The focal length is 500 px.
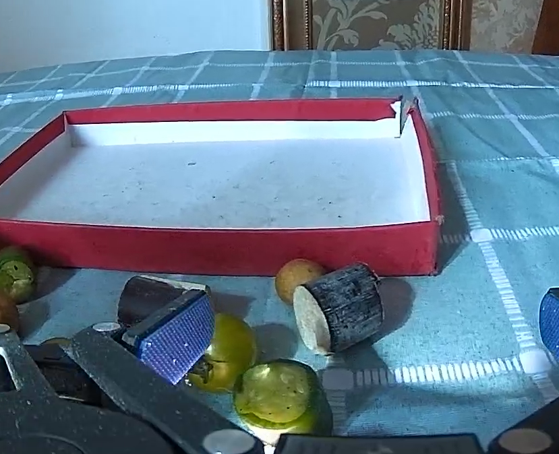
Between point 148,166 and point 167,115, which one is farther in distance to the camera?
point 167,115

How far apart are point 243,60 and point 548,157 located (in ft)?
1.44

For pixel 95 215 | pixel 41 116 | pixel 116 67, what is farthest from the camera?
pixel 116 67

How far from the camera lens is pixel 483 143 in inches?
15.80

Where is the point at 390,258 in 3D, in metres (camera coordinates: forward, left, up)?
(0.257, -0.057, -0.017)

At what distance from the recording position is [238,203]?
1.121 ft

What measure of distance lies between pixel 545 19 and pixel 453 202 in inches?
36.35

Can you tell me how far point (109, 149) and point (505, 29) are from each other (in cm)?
97.6

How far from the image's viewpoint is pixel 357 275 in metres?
0.22

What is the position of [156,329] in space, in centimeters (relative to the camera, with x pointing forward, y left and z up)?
(10.6, 2.7, -2.2)

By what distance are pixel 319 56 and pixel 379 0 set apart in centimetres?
33.6

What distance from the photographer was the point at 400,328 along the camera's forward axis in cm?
23.4

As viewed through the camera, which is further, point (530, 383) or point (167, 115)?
point (167, 115)

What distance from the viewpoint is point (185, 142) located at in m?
0.43

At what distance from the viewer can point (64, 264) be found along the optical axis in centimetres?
28.8

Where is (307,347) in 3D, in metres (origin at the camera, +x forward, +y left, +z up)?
(0.229, -0.012, -0.056)

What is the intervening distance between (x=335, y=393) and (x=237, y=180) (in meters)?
0.20

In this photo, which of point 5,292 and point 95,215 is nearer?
point 5,292

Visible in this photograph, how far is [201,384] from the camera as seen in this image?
0.658 feet

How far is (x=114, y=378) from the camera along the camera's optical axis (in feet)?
0.25

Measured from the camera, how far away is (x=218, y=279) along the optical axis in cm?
27.6

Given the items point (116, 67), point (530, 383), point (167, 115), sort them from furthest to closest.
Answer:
point (116, 67) → point (167, 115) → point (530, 383)

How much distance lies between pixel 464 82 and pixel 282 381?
488 mm
